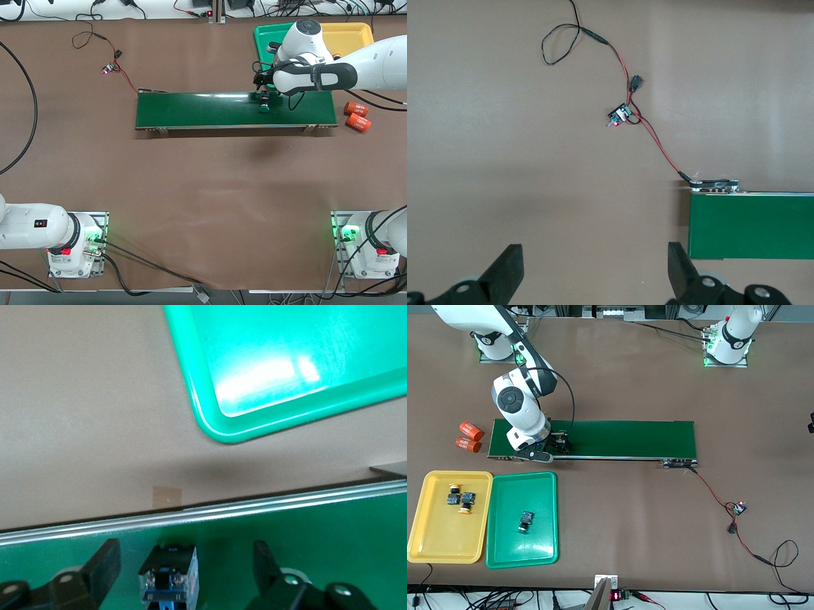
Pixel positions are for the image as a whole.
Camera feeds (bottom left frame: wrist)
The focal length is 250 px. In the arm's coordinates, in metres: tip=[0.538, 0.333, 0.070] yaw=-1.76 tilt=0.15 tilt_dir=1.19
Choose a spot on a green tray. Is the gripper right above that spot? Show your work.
Green tray: at (216, 419)
Going straight down, the gripper lands at: (188, 548)
Offset right in the image ≈ 0.013 m
Offset up in the image ≈ 0.089 m
Image right, in the arm's axes = (cos(yaw), sin(yaw)) = (cos(-1.76), sin(-1.76)) = (-0.188, -0.982)
Image up, in the arm's axes = (-sin(yaw), cos(yaw)) = (0.982, -0.188)
Move = offset right · image right + offset up · image up = 0.013 · (-0.188, -0.982) + 0.089 · (0.982, -0.188) = (0.085, -0.029) m
New position = tip + move = (0.538, 0.333) + (0.085, -0.029) = (0.623, 0.304) m
Distance to move = √(0.085² + (-0.029)²) = 0.090 m
Lined up (within 0.02 m)? 0.090 ≥ 0.02, so no
